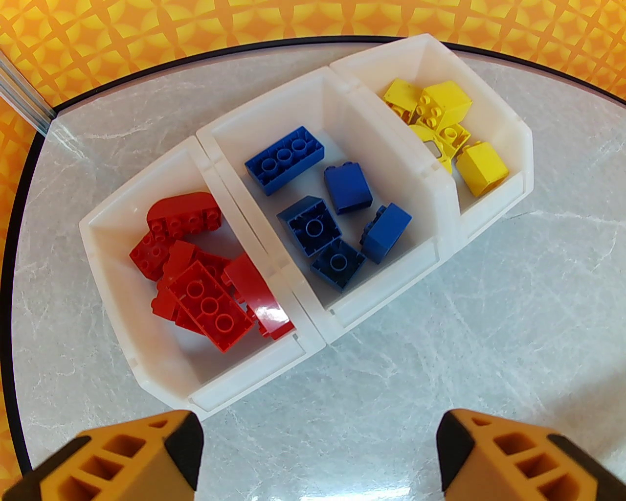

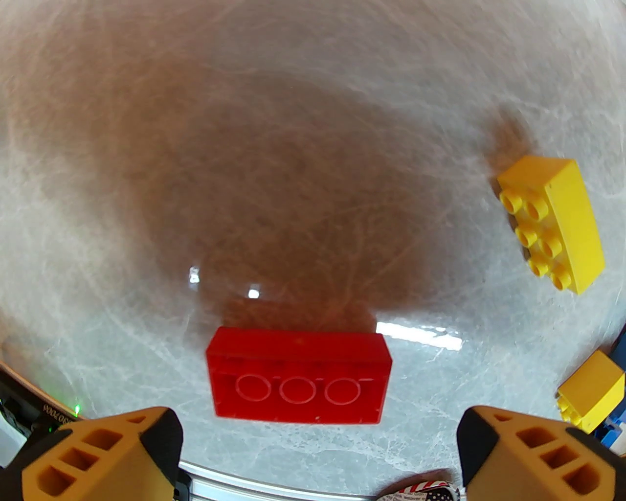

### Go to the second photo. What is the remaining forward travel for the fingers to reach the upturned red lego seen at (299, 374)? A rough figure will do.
approximately 16 mm

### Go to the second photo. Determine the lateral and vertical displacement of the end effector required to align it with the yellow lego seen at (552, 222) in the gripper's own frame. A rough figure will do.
right by 86 mm and up by 55 mm

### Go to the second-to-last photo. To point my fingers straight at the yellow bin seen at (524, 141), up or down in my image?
up

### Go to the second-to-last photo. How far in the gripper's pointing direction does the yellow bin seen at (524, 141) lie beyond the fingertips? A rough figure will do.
approximately 181 mm

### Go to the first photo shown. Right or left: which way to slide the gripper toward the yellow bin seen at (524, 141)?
right

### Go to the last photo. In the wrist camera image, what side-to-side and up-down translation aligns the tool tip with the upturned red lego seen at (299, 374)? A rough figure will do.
right by 2 mm and up by 1 mm

